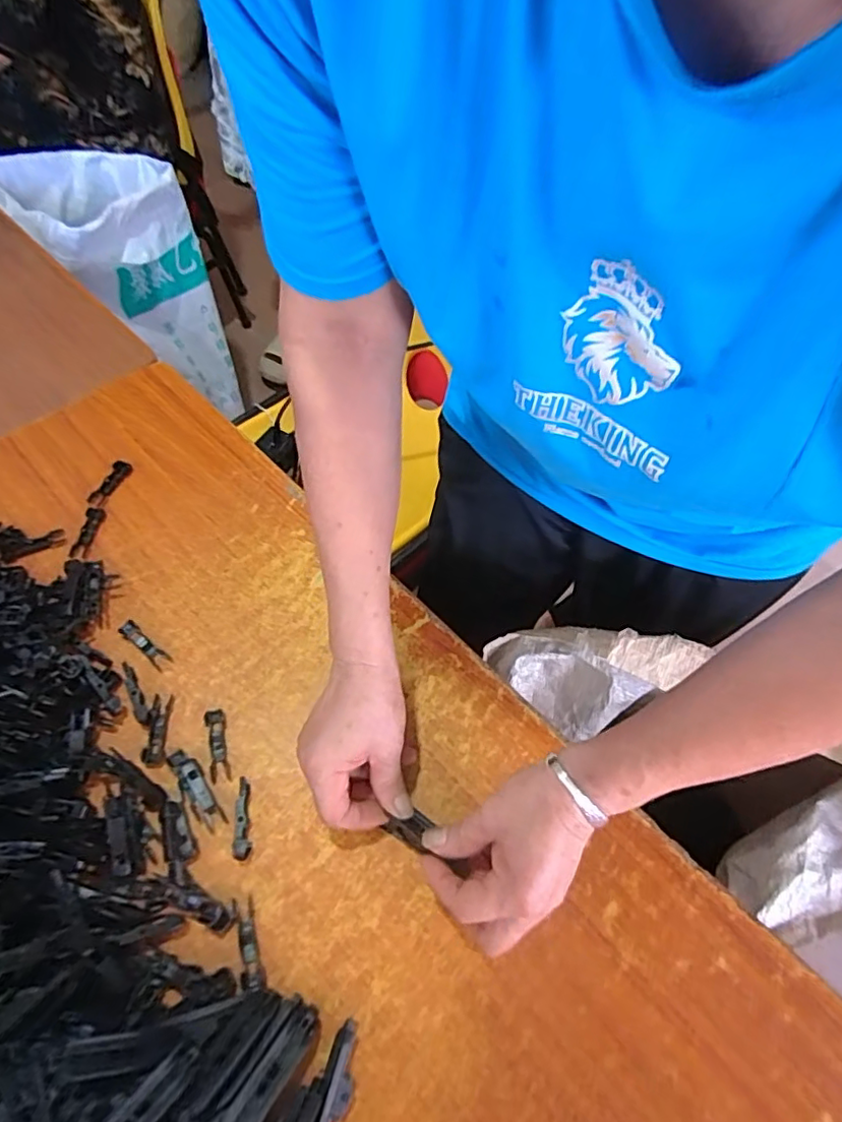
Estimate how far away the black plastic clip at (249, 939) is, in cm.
39.6
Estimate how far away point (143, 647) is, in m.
0.50
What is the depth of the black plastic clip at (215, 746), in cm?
46.4
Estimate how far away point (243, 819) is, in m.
0.43
